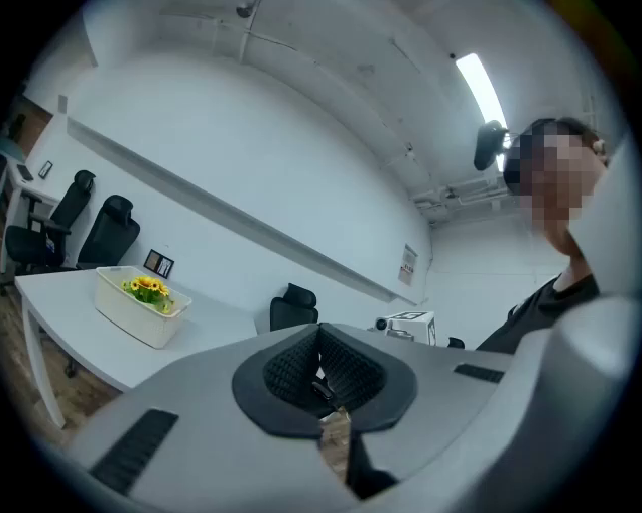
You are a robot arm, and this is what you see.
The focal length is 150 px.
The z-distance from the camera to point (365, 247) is 1.605 meters.
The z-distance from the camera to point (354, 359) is 0.074 meters.
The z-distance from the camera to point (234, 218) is 1.094 meters.
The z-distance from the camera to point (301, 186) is 1.243 meters.
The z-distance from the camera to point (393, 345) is 0.073 meters.
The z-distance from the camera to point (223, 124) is 0.884 meters.
